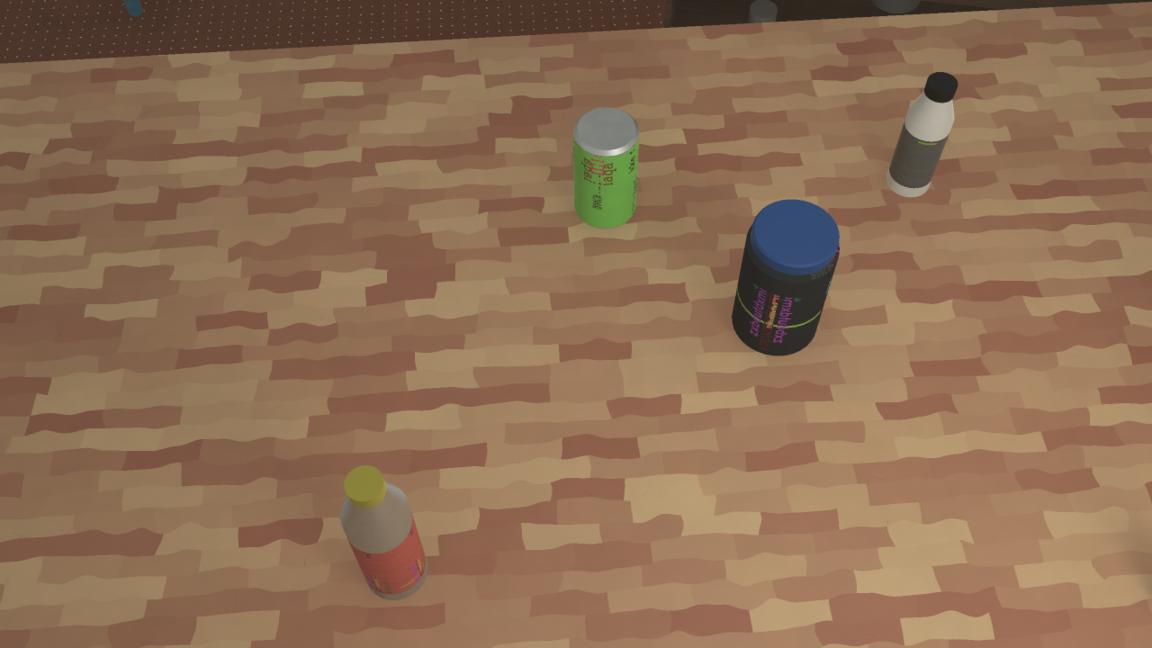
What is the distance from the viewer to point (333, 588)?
0.994 m

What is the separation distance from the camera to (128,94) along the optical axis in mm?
1330

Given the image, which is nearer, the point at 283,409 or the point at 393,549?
the point at 393,549

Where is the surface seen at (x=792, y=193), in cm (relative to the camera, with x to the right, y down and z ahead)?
(23.6, -14.2, 123.7)

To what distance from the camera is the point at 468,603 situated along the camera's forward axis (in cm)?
98.5

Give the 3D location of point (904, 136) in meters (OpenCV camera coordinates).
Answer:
(0.340, -0.195, 1.179)

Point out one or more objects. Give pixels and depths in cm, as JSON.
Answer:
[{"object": "jar", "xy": [785, 276], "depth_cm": 101.3}]

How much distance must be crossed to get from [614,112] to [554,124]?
0.170 m

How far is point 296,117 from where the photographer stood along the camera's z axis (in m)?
1.307

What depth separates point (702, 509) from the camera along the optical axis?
1032 mm

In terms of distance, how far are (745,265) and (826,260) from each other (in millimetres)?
78

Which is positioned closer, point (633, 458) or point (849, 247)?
point (633, 458)

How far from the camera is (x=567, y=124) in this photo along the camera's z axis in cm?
129.7

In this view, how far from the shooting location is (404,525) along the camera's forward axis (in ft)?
2.932

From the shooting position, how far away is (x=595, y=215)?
119.2 centimetres

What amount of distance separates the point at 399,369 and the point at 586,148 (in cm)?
28.4

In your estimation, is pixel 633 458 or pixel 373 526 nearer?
pixel 373 526

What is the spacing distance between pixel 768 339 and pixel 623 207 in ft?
0.701
